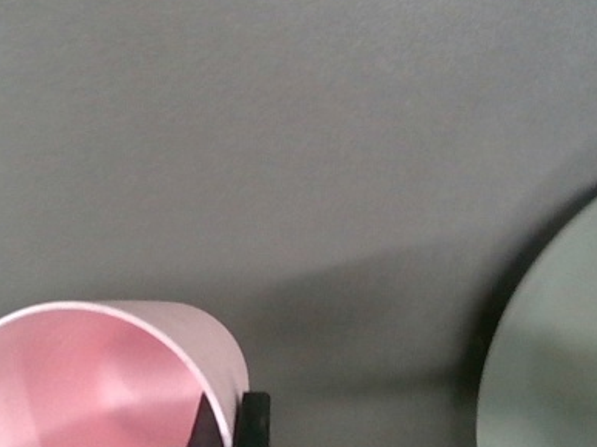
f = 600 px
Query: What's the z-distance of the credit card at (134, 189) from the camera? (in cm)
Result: credit card not visible
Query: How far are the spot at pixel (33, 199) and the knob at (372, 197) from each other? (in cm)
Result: not in this picture
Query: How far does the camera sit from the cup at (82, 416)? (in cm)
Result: 21.1 cm
